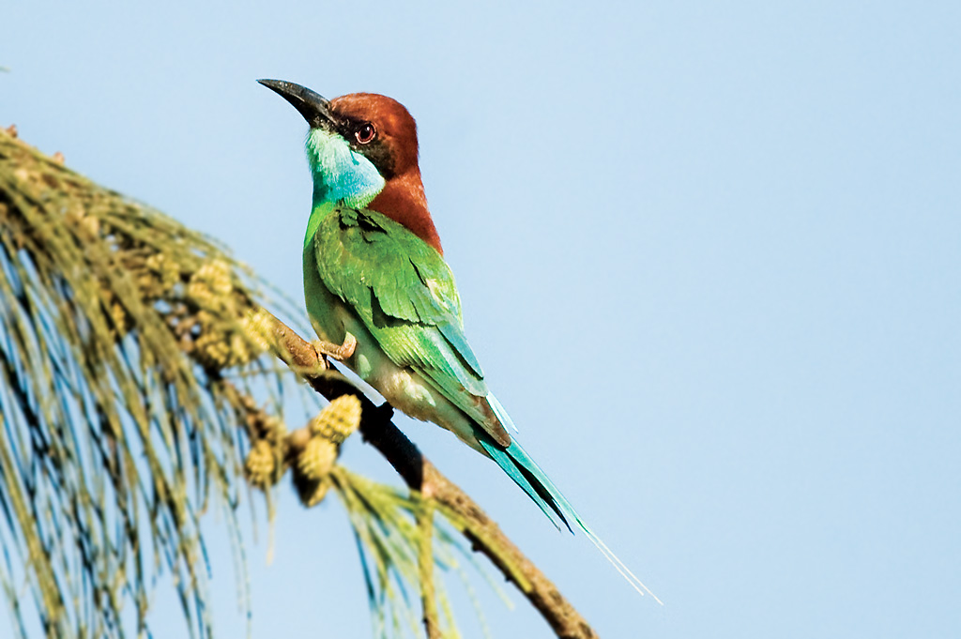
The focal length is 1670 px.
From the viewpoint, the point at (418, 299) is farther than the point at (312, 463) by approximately 26.9cm.
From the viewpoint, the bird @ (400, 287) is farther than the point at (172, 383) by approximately 27.8cm.
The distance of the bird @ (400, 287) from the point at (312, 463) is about 27.3cm.
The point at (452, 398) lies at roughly 58.2cm from the camera.
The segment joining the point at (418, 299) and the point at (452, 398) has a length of 4.6cm.
